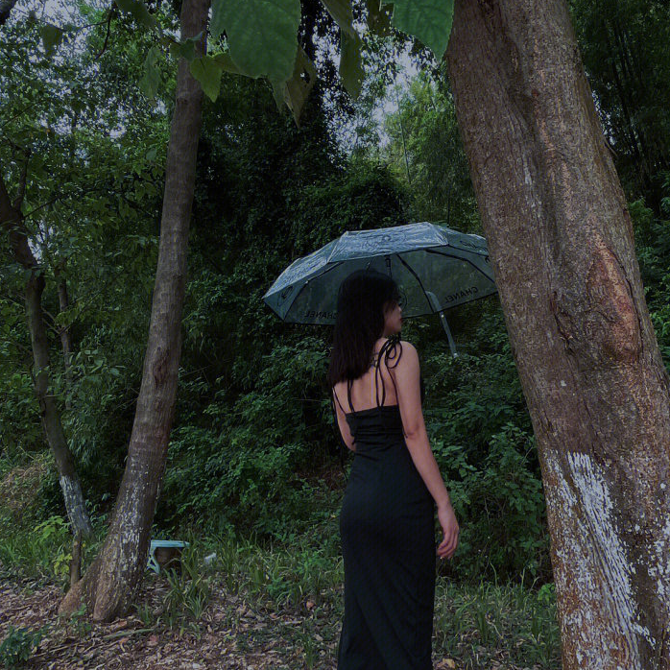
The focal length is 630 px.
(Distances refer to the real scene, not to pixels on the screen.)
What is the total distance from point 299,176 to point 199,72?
858cm

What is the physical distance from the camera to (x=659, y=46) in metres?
8.76

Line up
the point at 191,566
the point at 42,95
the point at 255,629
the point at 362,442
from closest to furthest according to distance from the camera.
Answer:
the point at 362,442, the point at 255,629, the point at 191,566, the point at 42,95

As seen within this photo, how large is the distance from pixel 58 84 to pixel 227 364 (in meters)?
4.54

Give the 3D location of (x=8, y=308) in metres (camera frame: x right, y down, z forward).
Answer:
(-2.52, -0.20, 5.22)

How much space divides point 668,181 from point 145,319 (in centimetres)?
708

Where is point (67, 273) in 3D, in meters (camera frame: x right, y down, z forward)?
(-2.27, -0.52, 5.71)

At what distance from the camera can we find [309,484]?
7.67m

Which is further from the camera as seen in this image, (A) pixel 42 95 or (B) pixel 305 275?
(A) pixel 42 95

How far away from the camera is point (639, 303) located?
1248 millimetres

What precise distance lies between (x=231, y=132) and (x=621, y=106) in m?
5.92

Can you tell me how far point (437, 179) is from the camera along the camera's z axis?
32.7 ft

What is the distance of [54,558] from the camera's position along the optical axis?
515 cm

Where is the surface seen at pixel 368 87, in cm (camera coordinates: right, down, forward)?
(56, -396, 1021)

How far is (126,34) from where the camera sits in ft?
18.2

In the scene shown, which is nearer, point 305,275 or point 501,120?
point 501,120

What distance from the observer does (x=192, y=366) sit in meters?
9.75

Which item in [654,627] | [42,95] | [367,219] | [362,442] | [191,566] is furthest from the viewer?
[367,219]

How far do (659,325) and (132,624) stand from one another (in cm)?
487

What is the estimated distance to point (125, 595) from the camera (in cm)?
372

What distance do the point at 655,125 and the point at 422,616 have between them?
30.0ft

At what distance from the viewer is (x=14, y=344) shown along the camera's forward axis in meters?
5.35

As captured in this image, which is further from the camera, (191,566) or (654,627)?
(191,566)
